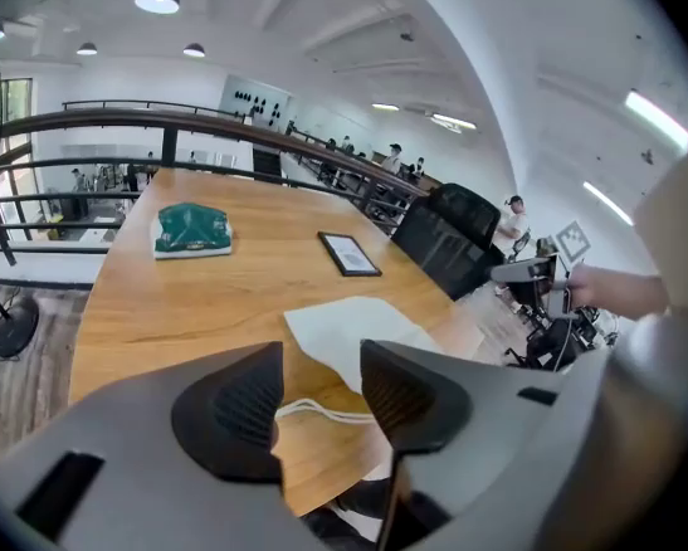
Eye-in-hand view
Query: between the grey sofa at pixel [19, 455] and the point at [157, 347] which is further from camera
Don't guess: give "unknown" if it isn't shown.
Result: unknown
